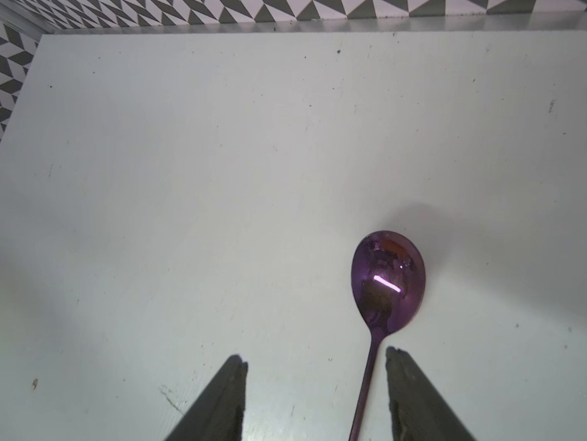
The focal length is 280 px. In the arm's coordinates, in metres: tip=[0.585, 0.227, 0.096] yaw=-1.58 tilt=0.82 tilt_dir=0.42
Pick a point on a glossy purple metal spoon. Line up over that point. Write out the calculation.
Glossy purple metal spoon: pixel (389, 276)
Where the gripper would land: (357, 329)
Offset right in the image ≈ 0.023 m
Offset up in the image ≈ 0.028 m
Image right, in the arm's axes = (cos(yaw), sin(yaw)) = (cos(-1.58), sin(-1.58)) = (-0.009, -1.000)
Image up, in the arm's axes = (-sin(yaw), cos(yaw)) = (1.000, -0.009)
Move = offset right × image right + offset up × image up = 0.023 × (-0.009, -1.000) + 0.028 × (1.000, -0.009) = (0.028, -0.023) m
Goal = tip + move = (0.585, 0.227) + (0.028, -0.023) = (0.613, 0.204) m
Length of the move = √(0.028² + (-0.023)²) = 0.036 m
Lined up to begin with (within 0.02 m)? 0.036 ≥ 0.02, so no
